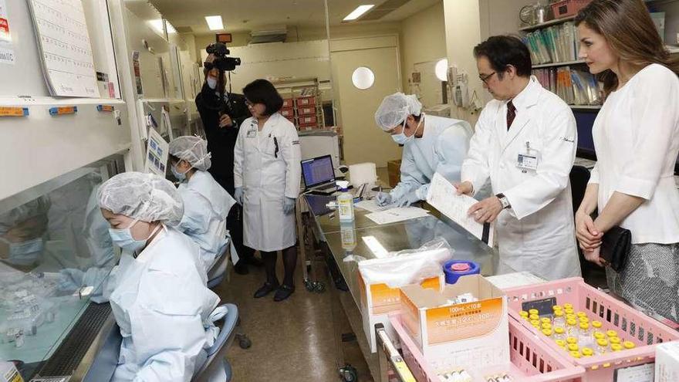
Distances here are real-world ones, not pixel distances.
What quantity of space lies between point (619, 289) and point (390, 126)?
4.72 ft

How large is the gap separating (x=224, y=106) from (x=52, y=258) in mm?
2538

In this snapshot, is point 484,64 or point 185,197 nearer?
point 484,64

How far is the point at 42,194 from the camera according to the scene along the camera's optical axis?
1.39m

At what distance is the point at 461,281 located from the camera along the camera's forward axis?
1.14 meters

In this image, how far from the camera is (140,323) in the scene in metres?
1.28

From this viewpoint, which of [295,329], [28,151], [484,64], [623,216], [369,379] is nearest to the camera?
[28,151]

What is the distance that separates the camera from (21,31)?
4.16 feet

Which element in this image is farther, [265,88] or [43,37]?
[265,88]

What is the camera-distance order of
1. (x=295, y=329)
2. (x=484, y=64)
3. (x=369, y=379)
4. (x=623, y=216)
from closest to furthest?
1. (x=623, y=216)
2. (x=484, y=64)
3. (x=369, y=379)
4. (x=295, y=329)

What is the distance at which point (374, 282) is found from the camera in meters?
1.19

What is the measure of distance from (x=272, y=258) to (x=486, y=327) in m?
2.74

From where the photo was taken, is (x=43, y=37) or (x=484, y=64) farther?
(x=484, y=64)

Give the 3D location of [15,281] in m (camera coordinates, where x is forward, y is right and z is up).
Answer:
(1.43, -0.99, -0.28)

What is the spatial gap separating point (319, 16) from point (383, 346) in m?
6.15

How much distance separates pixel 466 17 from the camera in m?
4.36

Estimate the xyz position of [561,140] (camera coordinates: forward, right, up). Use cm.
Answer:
(171, 81, 19)

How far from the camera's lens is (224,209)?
9.23 ft

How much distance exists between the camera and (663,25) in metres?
2.92

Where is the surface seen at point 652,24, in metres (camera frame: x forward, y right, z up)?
(1.31, 0.87, 0.47)

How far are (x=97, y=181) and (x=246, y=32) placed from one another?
19.5 feet

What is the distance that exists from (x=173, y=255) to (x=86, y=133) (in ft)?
1.72

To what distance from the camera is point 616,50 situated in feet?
4.35
